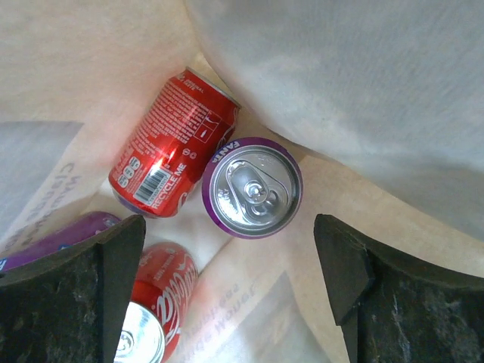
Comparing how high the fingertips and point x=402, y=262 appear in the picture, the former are higher.
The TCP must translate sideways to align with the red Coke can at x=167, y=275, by 2 inches left.
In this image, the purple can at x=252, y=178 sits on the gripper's right.
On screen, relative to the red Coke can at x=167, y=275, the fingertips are higher.
